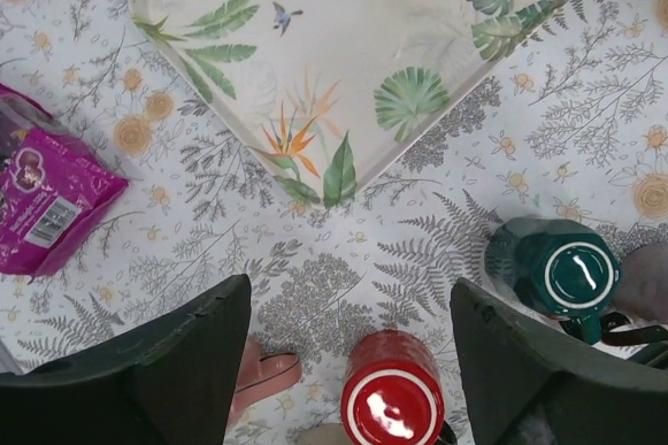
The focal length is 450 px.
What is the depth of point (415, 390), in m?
0.347
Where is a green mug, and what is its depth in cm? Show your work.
Pixel: (562, 271)
Edges: (533, 309), (584, 225)
Span in the image = √((584 - 533)² + (309 - 225)²) = 98 px
True span ≈ 7.0 cm
Depth = focal length × true span / span in the image = 450 × 7.0 / 98 = 32.1 cm
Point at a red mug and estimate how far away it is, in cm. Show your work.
Pixel: (393, 421)
Edges: (342, 412), (440, 385)
Span in the image = √((440 - 342)² + (412 - 385)²) = 102 px
True span ≈ 8.0 cm
Depth = focal length × true span / span in the image = 450 × 8.0 / 102 = 35.3 cm
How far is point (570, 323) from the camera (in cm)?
37.8
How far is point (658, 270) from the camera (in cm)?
36.3
